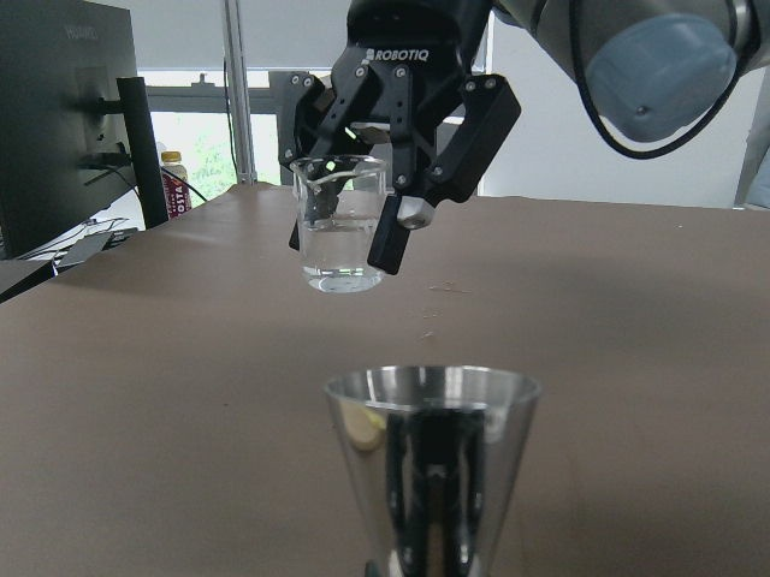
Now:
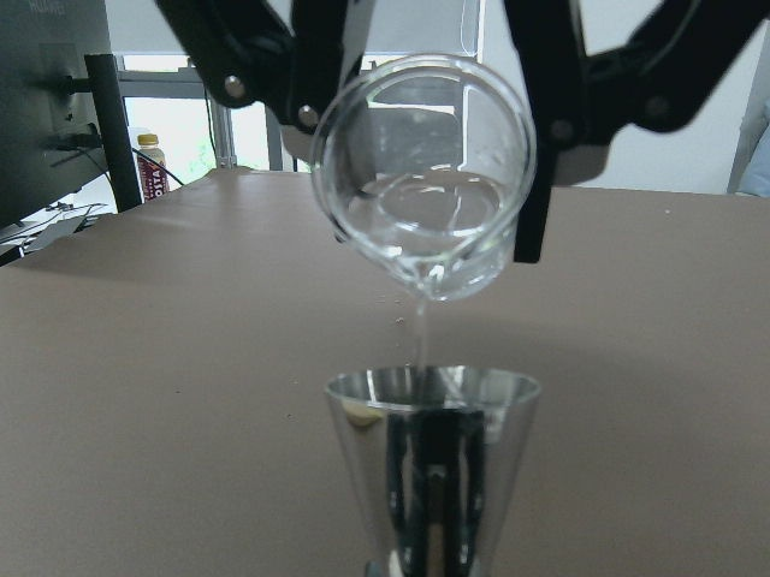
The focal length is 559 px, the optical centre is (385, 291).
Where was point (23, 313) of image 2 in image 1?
[68, 327]
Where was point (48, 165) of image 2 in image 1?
[82, 183]
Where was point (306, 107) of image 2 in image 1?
moved
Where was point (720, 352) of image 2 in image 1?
[737, 364]
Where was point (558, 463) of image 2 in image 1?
[589, 470]
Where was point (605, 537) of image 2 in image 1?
[638, 539]
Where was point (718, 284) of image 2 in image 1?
[733, 297]
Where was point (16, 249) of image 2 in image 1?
[49, 264]
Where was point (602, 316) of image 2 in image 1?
[622, 329]
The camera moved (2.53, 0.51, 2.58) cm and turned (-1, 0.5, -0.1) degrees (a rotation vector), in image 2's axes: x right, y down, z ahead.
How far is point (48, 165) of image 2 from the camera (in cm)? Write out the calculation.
Match in image 1: (82, 183)
Lens distortion: small
With the camera's turn undone = (82, 183) rotated by (1, -0.5, 0.1) degrees = (75, 172)
Parallax in x = 75 - 48 = 27 px
Pixels from centre = 75 - 385 = -310 px
Depth = (focal length · move right - pixels from centre · move ahead) / parallax = (559 · 2.53 - (-310) · 2.58) / 27 = (1414.27 - (-799.8)) / 27 = 2214.07 / 27 = 82.0 cm
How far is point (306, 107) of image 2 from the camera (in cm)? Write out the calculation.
Match in image 1: it moved, so can't triangulate
Estimated depth ≈ 13.9 cm
